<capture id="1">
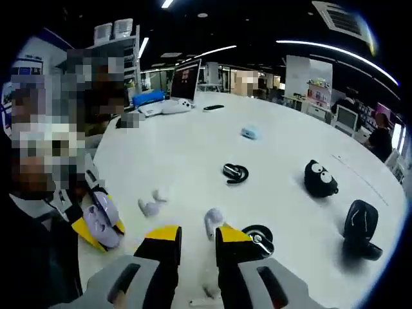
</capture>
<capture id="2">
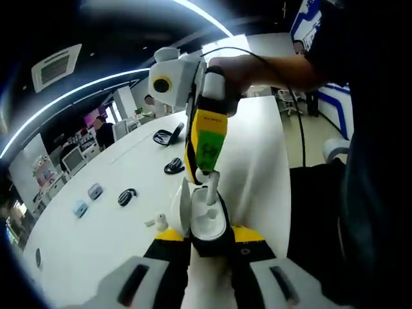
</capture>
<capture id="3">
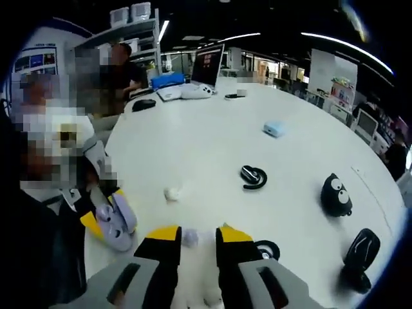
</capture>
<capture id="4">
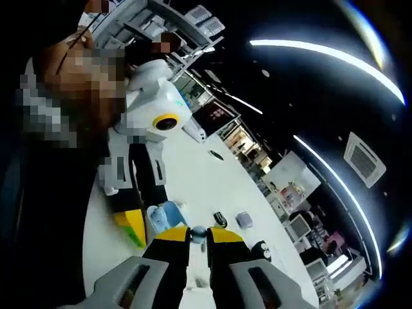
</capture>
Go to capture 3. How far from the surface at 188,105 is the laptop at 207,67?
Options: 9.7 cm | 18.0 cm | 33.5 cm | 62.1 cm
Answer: 33.5 cm
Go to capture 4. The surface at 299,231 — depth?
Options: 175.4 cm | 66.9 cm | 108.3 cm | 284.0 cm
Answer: 175.4 cm
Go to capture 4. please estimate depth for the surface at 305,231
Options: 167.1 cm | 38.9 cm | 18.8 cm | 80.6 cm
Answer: 167.1 cm
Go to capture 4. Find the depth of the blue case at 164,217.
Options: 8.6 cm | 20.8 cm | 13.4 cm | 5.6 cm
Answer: 13.4 cm
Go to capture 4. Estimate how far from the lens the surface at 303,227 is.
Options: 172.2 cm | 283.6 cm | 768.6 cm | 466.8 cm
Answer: 172.2 cm
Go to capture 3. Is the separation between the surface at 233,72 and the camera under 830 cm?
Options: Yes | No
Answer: Yes
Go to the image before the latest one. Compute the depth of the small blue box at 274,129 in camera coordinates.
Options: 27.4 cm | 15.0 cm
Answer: 27.4 cm
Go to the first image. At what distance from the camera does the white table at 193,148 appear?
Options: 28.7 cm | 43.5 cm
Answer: 28.7 cm
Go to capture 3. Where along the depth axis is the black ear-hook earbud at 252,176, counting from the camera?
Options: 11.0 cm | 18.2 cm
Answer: 18.2 cm
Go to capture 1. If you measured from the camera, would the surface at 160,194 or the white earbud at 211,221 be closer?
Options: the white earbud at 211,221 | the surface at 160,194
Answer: the white earbud at 211,221
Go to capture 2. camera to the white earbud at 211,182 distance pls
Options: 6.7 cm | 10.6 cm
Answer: 10.6 cm
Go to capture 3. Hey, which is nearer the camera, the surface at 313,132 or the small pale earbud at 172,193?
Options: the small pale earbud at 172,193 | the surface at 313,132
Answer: the small pale earbud at 172,193
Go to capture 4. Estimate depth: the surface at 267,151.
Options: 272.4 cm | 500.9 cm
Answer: 500.9 cm
